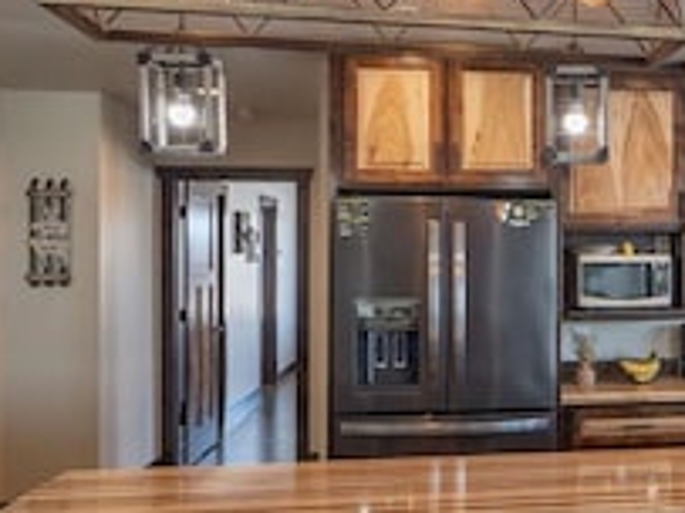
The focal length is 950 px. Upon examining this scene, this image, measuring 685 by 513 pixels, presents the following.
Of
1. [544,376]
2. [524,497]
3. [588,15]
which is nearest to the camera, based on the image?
[588,15]

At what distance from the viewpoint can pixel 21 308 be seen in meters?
5.50

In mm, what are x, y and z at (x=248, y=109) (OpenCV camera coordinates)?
(-481, -854, 5873)

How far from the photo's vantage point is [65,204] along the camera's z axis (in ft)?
17.9

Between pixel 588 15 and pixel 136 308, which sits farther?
pixel 136 308

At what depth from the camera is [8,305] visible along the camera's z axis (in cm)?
551

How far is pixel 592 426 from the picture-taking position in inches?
154

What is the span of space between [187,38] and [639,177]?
106 inches

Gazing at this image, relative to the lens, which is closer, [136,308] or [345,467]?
[345,467]

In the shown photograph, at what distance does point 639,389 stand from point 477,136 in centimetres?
131

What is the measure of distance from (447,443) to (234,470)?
1.40 m

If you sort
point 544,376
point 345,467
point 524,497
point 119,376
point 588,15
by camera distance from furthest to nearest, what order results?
point 119,376, point 544,376, point 345,467, point 524,497, point 588,15

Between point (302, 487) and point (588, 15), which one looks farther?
point (302, 487)

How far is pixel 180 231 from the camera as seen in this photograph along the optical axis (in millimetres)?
6654

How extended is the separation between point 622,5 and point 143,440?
16.5 feet

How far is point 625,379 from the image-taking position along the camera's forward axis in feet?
14.1

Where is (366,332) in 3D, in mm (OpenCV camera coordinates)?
(126, 307, 3978)

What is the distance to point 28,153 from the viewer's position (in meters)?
5.53

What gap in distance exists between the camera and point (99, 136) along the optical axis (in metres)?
5.49

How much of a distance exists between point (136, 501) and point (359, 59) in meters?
2.21

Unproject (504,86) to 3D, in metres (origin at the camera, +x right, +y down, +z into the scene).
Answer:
(0.70, -0.73, 4.01)

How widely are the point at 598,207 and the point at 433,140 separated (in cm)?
80

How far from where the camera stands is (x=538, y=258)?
3.89m
